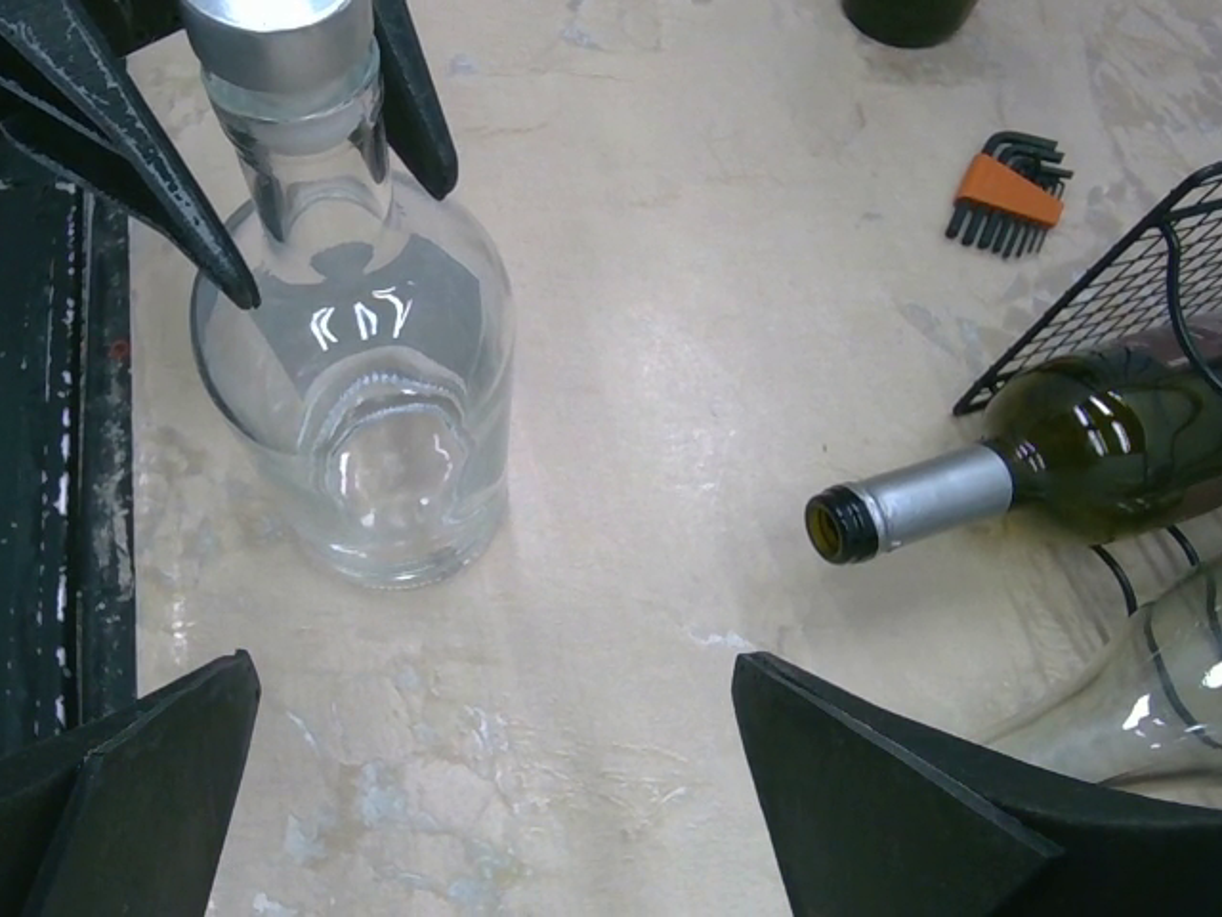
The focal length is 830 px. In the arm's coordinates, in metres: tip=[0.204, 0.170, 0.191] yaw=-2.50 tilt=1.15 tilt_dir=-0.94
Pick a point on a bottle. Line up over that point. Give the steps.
Bottle: at (354, 373)
Going straight down, the gripper lands at: (482, 761)
Gap right in the picture ≈ -0.035 m
Gap up in the picture ≈ 0.084 m
Picture right, in the arm's axes = (cos(yaw), sin(yaw)) = (cos(-2.50), sin(-2.50)) = (-0.801, -0.598)
Picture up, in the arm's axes = (-sin(yaw), cos(yaw)) = (0.598, -0.801)
Move = gap right * picture right + gap up * picture up = -0.035 * (-0.801, -0.598) + 0.084 * (0.598, -0.801) = (0.078, -0.046) m
Target = tip + move = (0.204, 0.170) + (0.078, -0.046) = (0.282, 0.124) m
Distance to move = sqrt(0.078^2 + (-0.046)^2) = 0.091 m
Lined up before moving (within 0.02 m)? 0.091 >= 0.02, so no
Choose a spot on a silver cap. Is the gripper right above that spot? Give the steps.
Silver cap: at (275, 46)
Going straight down, the gripper lands at: (482, 761)
Gap right in the picture ≈ -0.037 m
Gap up in the picture ≈ 0.093 m
Picture right, in the arm's axes = (cos(yaw), sin(yaw)) = (cos(-2.50), sin(-2.50)) = (-0.801, -0.598)
Picture up, in the arm's axes = (-sin(yaw), cos(yaw)) = (0.598, -0.801)
Move = gap right * picture right + gap up * picture up = -0.037 * (-0.801, -0.598) + 0.093 * (0.598, -0.801) = (0.085, -0.052) m
Target = tip + move = (0.204, 0.170) + (0.085, -0.052) = (0.289, 0.118) m
Distance to move = sqrt(0.085^2 + (-0.052)^2) = 0.100 m
Lined up (within 0.02 m)? 0.100 >= 0.02, so no
